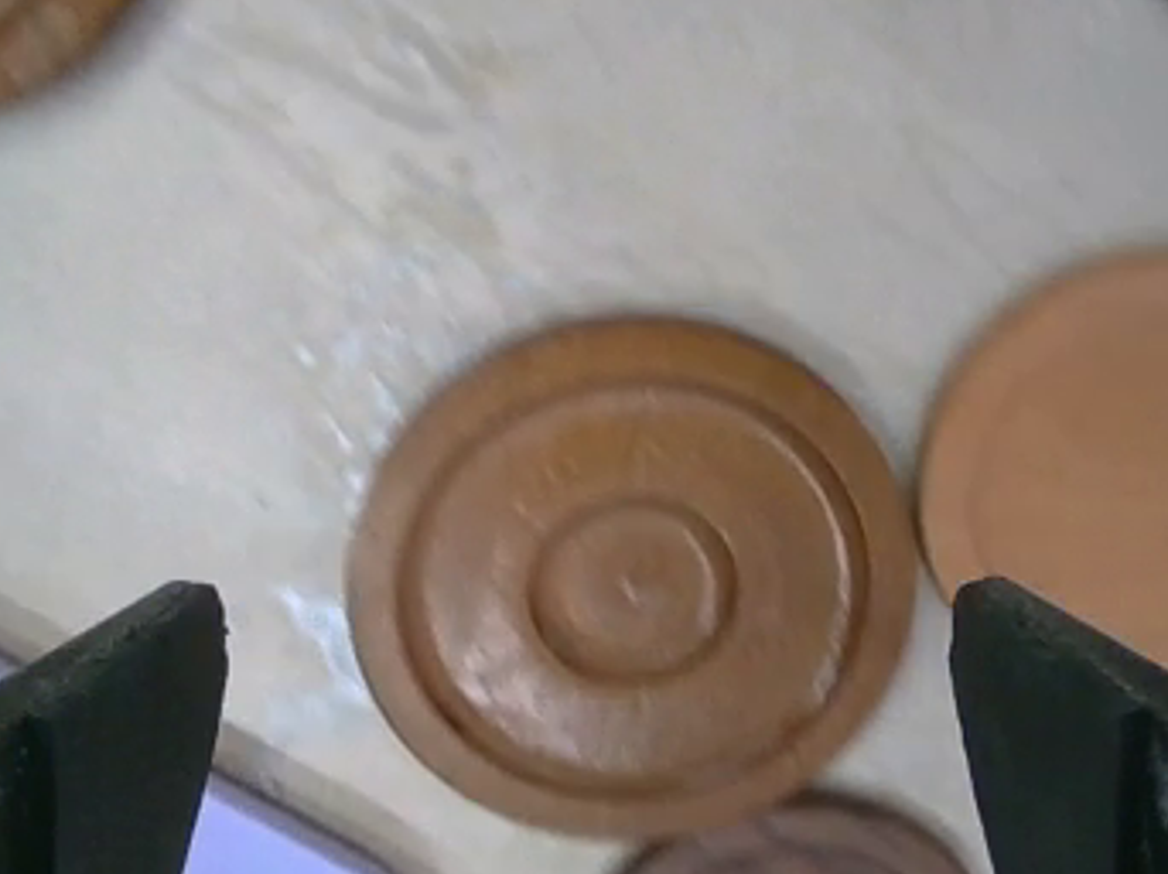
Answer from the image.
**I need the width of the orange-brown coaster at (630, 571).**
Approximately 10.9 centimetres.

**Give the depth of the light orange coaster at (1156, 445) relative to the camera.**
Approximately 25.8 centimetres.

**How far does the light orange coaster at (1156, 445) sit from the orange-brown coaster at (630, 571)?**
Approximately 10.4 centimetres.

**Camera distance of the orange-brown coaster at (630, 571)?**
Approximately 26.2 centimetres.

